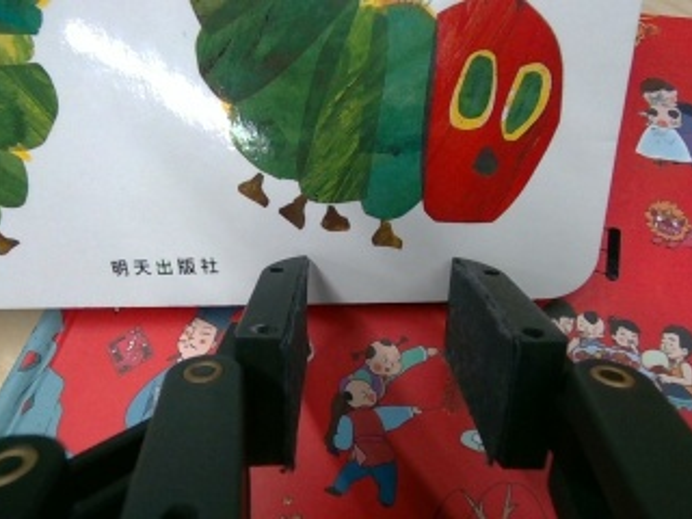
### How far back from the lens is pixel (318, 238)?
9.4 cm or so.

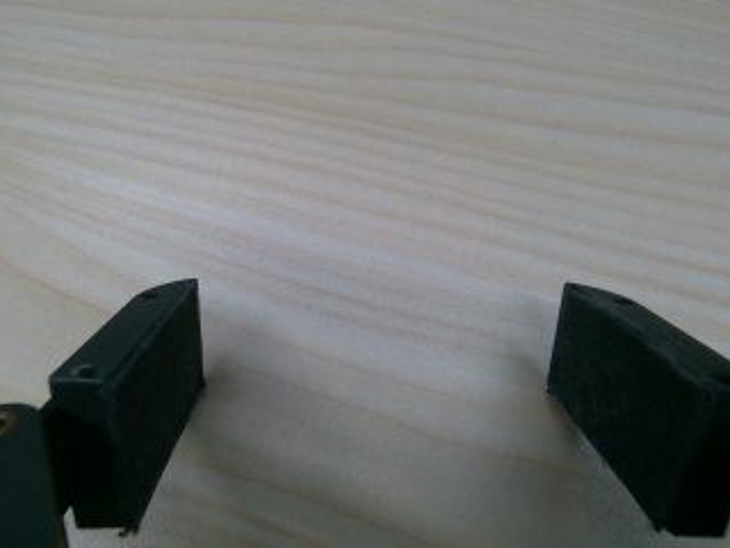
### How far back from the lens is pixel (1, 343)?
10.2 cm or so.

